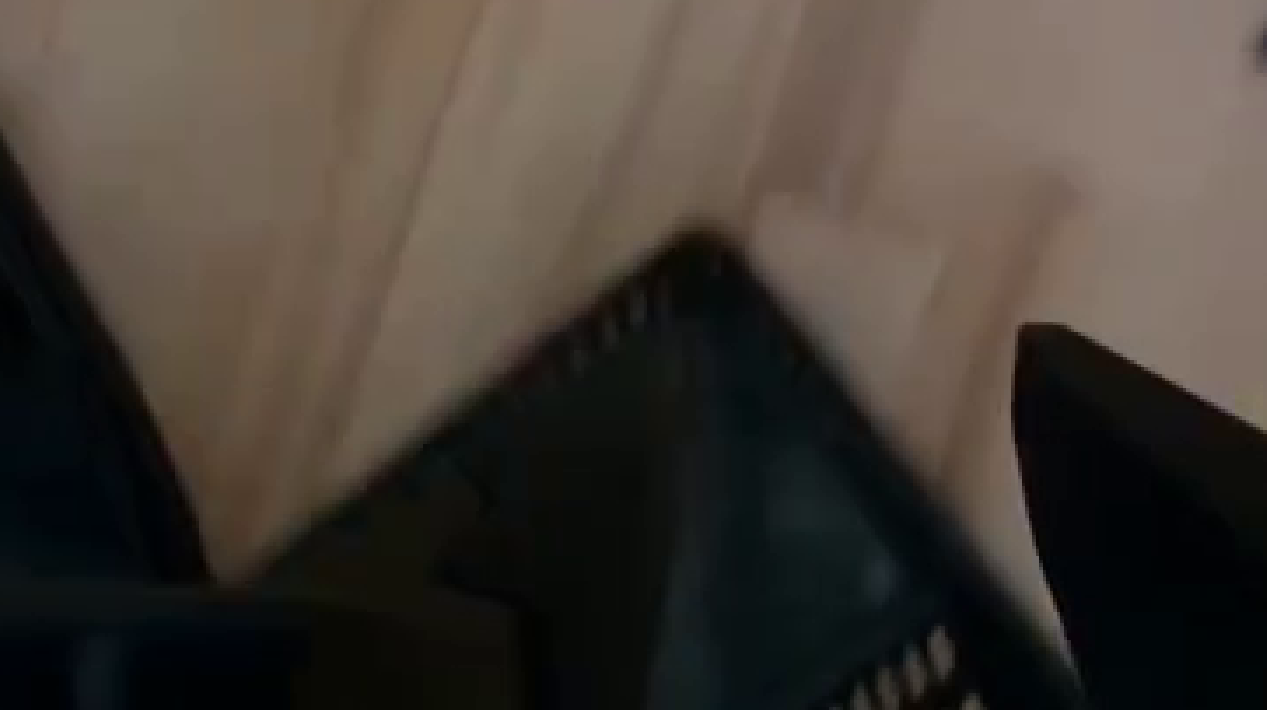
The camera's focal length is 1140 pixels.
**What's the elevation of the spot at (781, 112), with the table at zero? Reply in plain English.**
Measured up from the table, the spot at (781, 112) is at 0.0 inches.

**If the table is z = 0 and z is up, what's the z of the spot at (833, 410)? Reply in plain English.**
The spot at (833, 410) is 1.9 inches above the table.

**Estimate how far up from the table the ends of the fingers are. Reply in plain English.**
The fingertips are 5.5 inches off the table.

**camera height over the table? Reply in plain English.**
The camera is 9.8 inches above the table.

